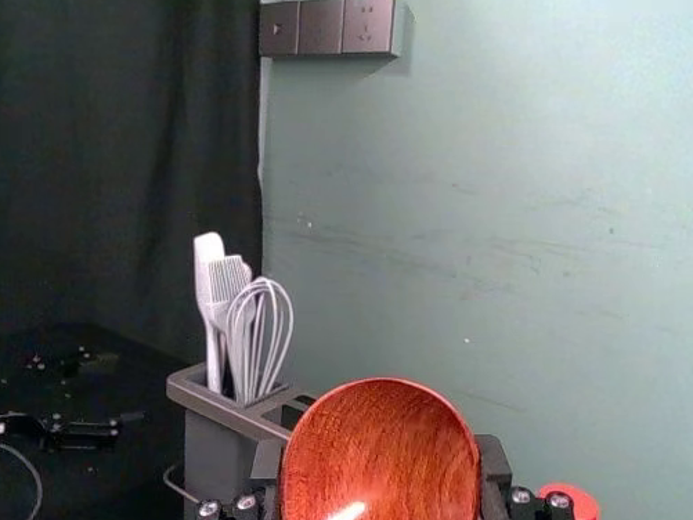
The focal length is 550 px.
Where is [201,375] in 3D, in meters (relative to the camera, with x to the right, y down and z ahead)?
(-0.107, 0.085, 0.402)

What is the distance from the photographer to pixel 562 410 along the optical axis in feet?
2.650

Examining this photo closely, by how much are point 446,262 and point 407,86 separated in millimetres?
284

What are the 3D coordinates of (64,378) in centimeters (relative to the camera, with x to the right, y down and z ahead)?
(-24.7, 10.4, 47.2)

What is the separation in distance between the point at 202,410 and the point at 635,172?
2.045ft

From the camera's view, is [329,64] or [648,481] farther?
[329,64]

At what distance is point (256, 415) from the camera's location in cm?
34.9

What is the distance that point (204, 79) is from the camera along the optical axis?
0.934 m

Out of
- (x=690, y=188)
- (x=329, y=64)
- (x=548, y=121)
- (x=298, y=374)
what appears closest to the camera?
(x=690, y=188)

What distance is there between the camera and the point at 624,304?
74.1 centimetres

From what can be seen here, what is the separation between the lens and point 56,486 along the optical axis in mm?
501

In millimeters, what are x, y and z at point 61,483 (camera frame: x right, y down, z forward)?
(-268, 210, 506)

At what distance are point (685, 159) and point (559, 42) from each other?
22.3 centimetres

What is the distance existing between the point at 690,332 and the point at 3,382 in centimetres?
77.1

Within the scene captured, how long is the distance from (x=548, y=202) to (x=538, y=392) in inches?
11.23

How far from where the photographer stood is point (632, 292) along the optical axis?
2.403 feet

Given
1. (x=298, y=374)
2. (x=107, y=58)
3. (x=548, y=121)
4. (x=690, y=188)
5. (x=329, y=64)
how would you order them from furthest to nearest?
(x=298, y=374) → (x=329, y=64) → (x=107, y=58) → (x=548, y=121) → (x=690, y=188)

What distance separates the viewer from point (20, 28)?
746mm

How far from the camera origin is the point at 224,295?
383 millimetres

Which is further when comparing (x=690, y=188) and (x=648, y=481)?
(x=648, y=481)

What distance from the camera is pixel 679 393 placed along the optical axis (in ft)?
2.365

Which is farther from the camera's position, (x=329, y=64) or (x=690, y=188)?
(x=329, y=64)

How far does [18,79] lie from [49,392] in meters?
0.533
